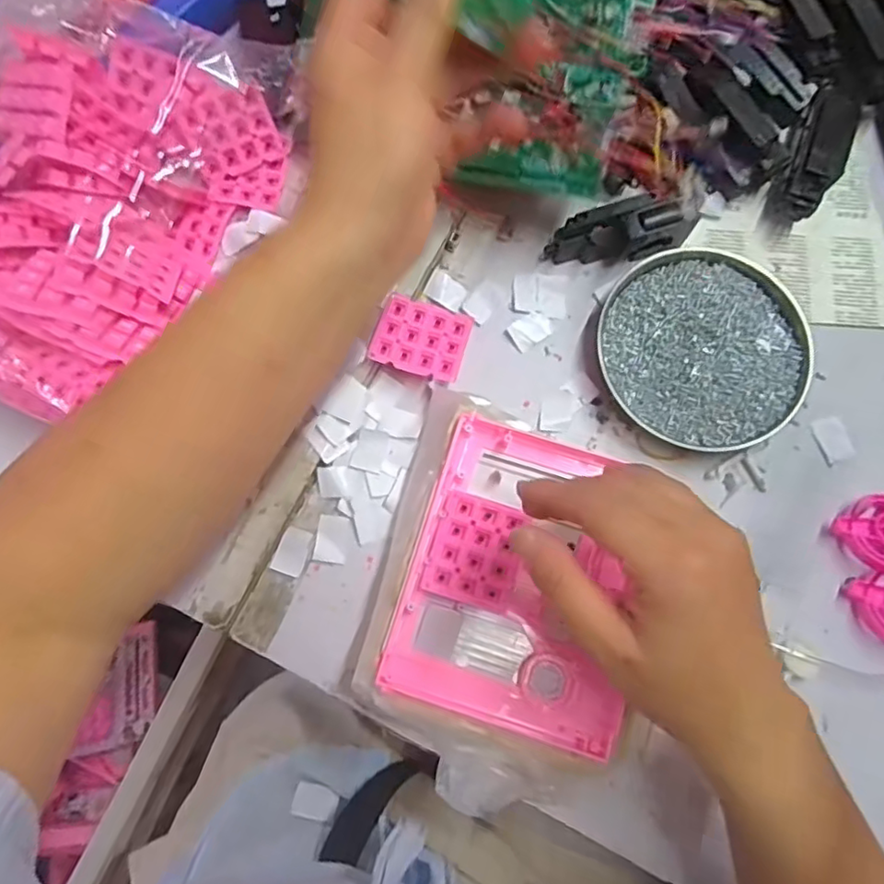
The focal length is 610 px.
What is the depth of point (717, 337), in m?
0.394
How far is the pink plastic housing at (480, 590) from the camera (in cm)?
35.1
